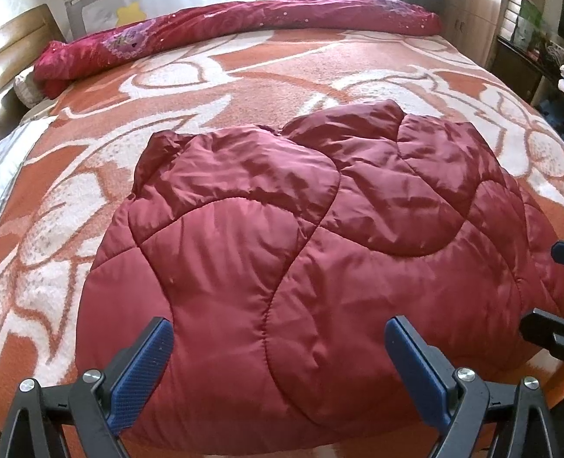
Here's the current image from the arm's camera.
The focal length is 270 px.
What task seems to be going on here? Folding a quilted garment on a bed
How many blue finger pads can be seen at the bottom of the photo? There are two blue finger pads.
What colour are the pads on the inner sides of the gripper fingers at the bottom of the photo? The pads are blue.
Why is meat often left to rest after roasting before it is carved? Resting helps the meat hold on to its juices when it is cut.
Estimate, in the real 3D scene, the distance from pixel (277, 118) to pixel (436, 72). 21.6 inches.
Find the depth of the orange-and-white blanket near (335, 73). 21.1 inches.
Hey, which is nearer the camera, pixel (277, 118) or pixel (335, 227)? Pixel (335, 227).
